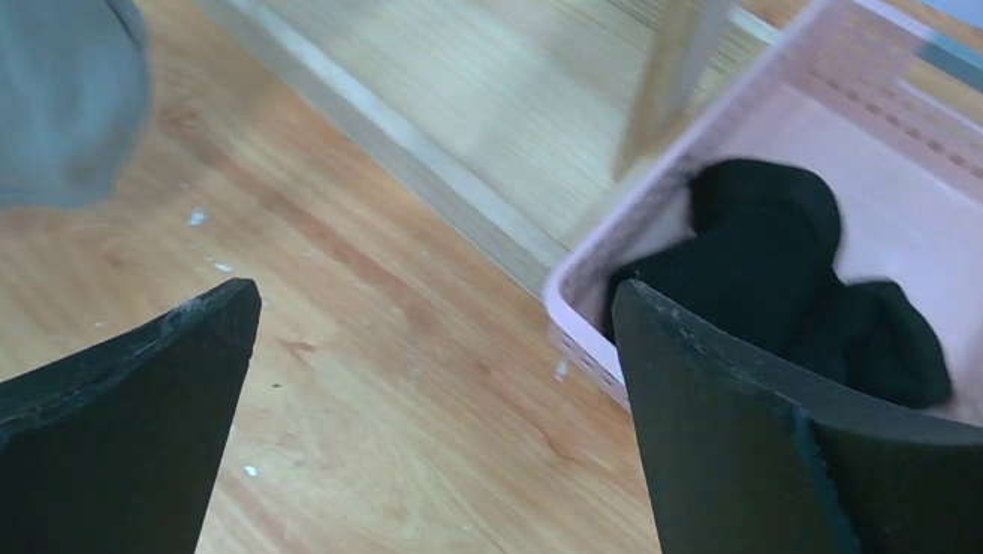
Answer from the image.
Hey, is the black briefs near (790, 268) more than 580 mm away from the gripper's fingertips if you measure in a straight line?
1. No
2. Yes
1. No
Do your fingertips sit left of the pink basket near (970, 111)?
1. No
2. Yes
2. Yes
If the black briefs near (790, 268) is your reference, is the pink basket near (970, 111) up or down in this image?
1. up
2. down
1. up
